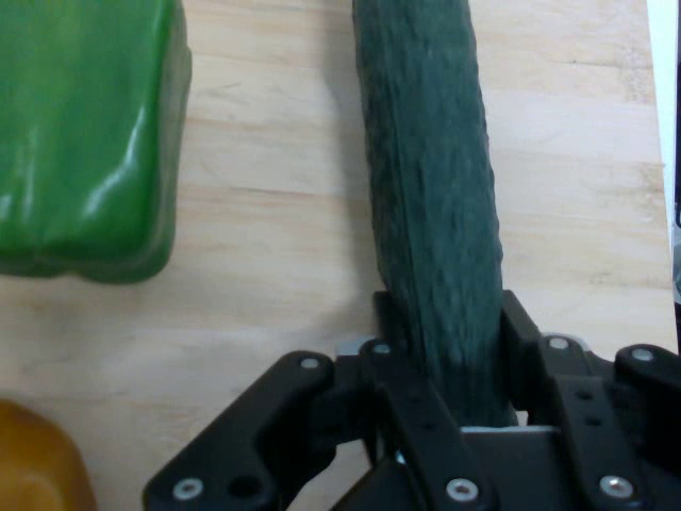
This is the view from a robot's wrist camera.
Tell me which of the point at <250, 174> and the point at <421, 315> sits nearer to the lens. the point at <421, 315>
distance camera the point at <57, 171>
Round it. 16 centimetres
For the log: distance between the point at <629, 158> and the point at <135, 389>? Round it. 19 centimetres
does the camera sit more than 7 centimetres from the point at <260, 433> yes
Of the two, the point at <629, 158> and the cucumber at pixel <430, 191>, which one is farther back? the point at <629, 158>
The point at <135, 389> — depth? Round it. 20 centimetres
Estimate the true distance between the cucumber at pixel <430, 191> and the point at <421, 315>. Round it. 3 centimetres
